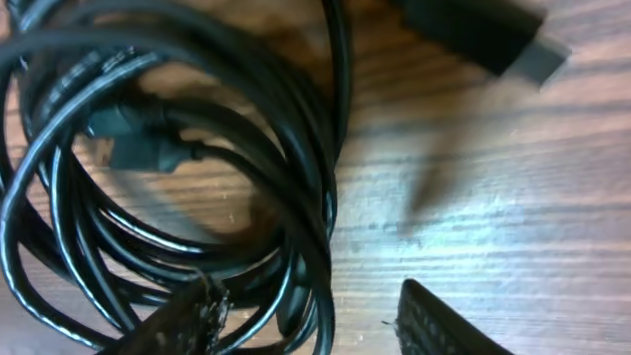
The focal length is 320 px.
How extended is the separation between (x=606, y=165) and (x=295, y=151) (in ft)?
0.278

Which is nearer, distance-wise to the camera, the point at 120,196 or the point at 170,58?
the point at 170,58

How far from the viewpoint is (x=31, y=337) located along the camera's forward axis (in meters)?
0.233

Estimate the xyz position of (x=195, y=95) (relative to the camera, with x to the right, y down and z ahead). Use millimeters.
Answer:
(-39, -27, 106)

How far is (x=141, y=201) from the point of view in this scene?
137 mm

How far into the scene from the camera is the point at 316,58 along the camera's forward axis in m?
0.092

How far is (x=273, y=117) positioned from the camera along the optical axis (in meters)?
0.087

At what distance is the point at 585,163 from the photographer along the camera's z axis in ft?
0.290

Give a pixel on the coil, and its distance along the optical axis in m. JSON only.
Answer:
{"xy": [148, 169], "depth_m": 0.110}

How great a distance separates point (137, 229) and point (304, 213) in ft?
0.235

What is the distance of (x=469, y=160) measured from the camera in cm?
9.6

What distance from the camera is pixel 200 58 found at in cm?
8.4

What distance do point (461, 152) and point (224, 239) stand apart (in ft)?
0.317

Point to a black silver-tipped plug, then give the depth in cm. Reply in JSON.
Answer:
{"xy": [487, 34], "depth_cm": 7.9}

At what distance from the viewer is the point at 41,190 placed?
0.485 ft

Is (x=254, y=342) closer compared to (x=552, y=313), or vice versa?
(x=552, y=313)

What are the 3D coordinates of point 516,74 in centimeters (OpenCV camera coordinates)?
(5.1, -2.6, 8.2)

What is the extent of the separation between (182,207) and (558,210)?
133 millimetres
